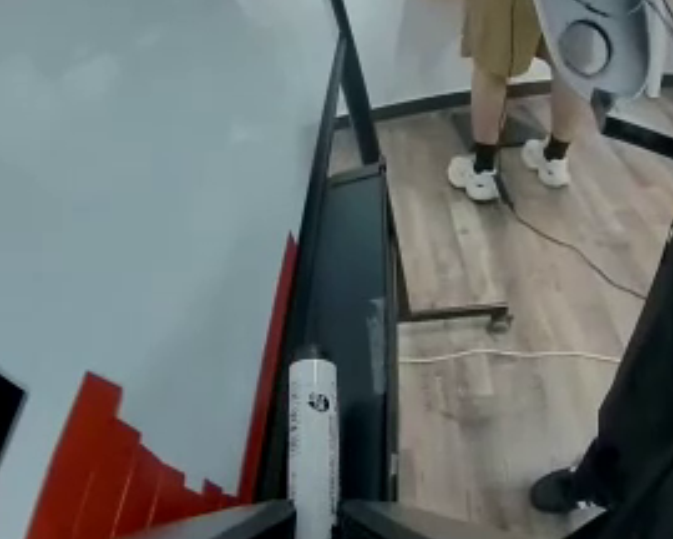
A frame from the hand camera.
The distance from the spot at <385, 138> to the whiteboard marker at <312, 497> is 65.2 inches.
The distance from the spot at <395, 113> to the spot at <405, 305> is 45.9 inches.
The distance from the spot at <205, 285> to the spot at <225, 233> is 1.1 inches.
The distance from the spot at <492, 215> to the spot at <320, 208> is 41.8 inches.
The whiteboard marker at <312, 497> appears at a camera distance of 3.9 inches.
